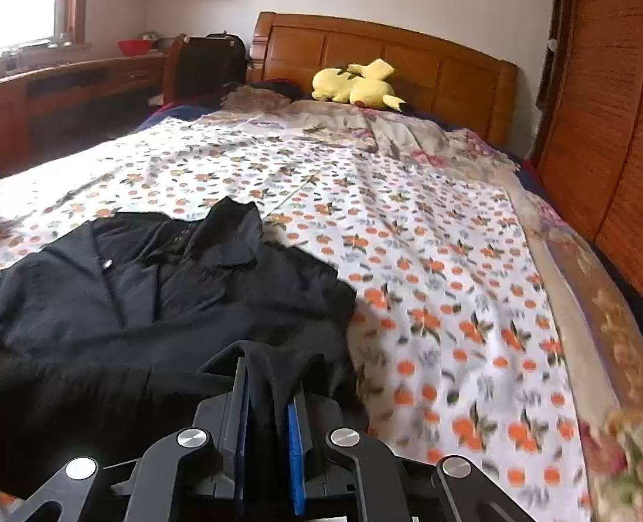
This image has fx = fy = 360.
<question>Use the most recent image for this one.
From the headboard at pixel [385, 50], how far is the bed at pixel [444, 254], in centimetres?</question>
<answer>Approximately 155.3cm</answer>
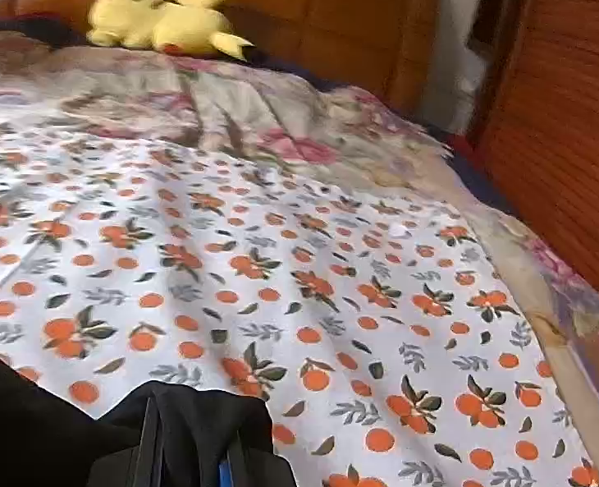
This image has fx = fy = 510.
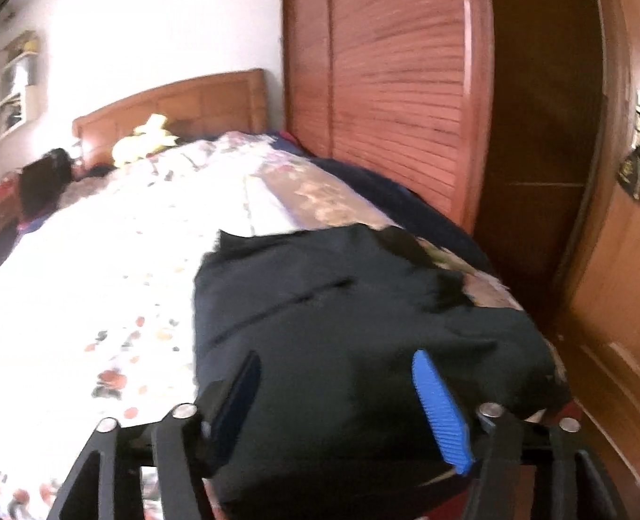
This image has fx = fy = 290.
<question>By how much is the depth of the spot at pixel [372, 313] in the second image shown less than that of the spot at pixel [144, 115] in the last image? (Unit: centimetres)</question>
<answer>101.9cm</answer>
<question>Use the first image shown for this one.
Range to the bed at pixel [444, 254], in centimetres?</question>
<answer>Approximately 62.5cm</answer>
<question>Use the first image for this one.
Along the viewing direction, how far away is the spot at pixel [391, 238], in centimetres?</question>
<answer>Approximately 63.6cm</answer>
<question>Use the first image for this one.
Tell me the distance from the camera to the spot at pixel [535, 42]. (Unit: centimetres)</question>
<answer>Approximately 149.4cm</answer>
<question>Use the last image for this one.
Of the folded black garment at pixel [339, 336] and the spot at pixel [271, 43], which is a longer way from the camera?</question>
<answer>The spot at pixel [271, 43]</answer>
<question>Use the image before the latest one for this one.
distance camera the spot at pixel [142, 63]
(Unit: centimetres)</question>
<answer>Approximately 121.9cm</answer>
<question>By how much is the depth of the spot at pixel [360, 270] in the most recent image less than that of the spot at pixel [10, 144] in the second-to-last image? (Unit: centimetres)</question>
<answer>41.8cm</answer>
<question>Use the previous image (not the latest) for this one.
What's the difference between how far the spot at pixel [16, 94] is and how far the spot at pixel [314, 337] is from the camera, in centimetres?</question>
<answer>Approximately 48.0cm</answer>
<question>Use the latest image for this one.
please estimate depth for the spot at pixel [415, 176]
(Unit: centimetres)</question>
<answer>Approximately 60.0cm</answer>
